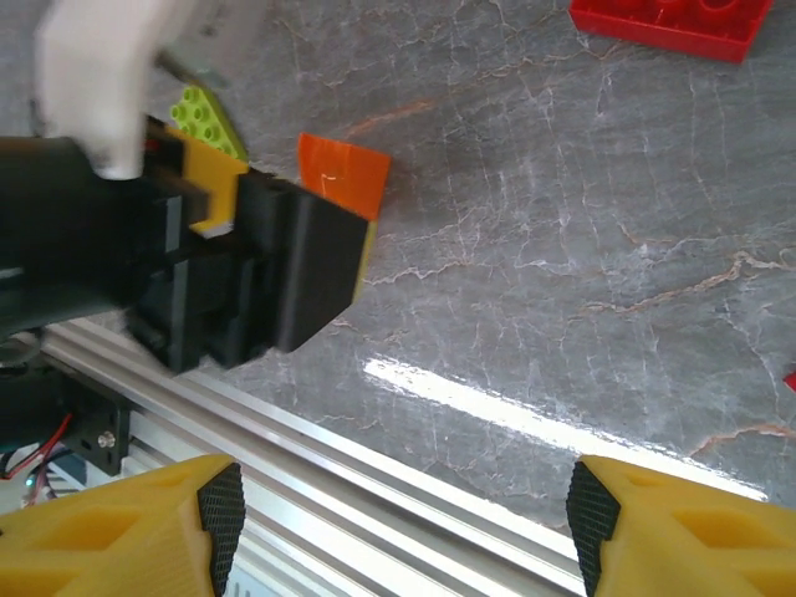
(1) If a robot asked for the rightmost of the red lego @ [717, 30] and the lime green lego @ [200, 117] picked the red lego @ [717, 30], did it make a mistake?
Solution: no
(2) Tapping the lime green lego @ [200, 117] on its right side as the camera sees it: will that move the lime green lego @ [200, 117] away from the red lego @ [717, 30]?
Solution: yes
